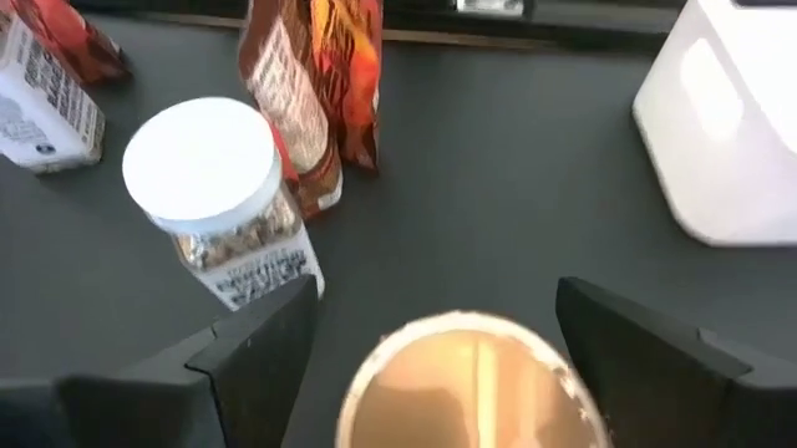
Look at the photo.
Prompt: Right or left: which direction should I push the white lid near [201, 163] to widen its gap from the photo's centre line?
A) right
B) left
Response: B) left

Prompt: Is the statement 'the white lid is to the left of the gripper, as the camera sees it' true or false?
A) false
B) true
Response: B) true

